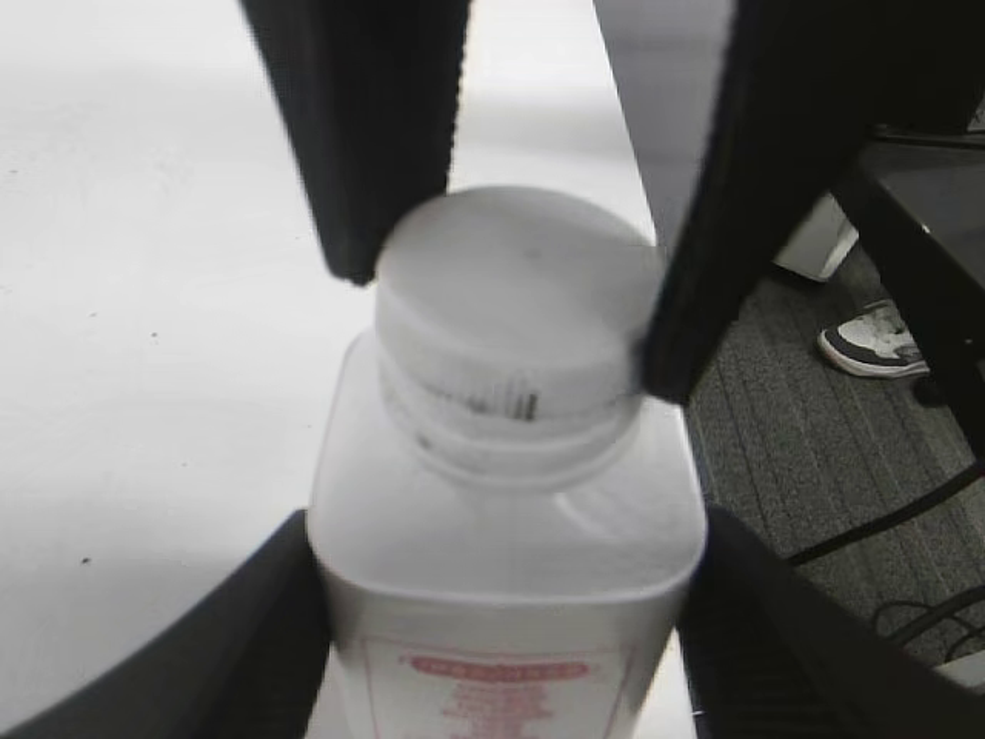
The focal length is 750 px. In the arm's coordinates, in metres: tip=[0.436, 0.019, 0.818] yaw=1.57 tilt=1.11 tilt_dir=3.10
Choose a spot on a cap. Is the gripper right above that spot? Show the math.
Cap: pixel (517, 293)
Where the gripper would land: (509, 568)
Gap right in the picture ≈ -0.003 m
Gap up in the picture ≈ 0.013 m
Picture right, in the arm's axes = (cos(yaw), sin(yaw)) = (cos(1.57), sin(1.57)) = (0.001, 1.000)
Picture up, in the arm's axes = (-sin(yaw), cos(yaw)) = (-1.000, 0.001)
Move = gap right × picture right + gap up × picture up = -0.003 × (0.001, 1.000) + 0.013 × (-1.000, 0.001) = (-0.013, -0.003) m
Goal = tip + move = (0.436, 0.019) + (-0.013, -0.003) = (0.423, 0.016) m
Distance to move = √((-0.013)² + (-0.003)²) = 0.013 m
Lined up (within 0.02 m)? 0.013 < 0.02, so yes
